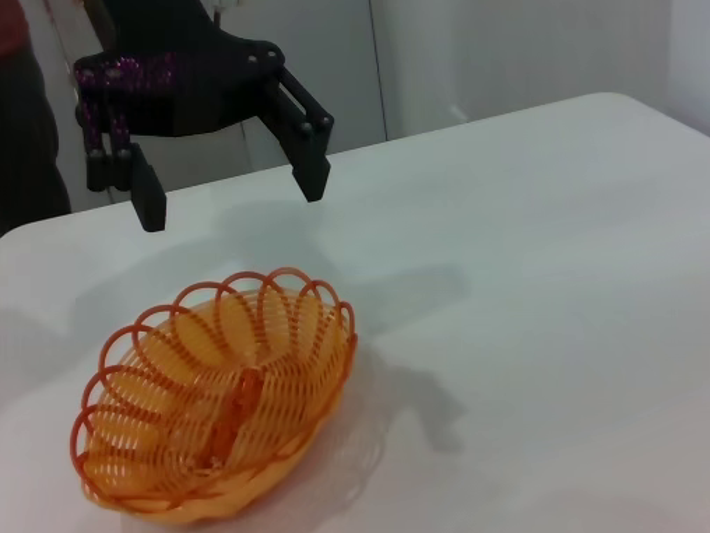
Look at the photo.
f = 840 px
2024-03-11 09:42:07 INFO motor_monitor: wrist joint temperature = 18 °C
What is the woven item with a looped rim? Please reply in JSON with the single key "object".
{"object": "basket"}
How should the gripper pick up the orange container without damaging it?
It should grasp the edge gently and keep the container level so that its contents do not fall out.
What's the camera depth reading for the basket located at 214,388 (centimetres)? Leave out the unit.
49.1
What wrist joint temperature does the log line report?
18 °C
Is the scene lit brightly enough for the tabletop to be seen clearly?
Yes, the scene is brightly lit and the tabletop is clearly visible.
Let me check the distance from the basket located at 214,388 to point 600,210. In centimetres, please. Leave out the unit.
34.2
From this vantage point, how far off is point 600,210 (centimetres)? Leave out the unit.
66.3
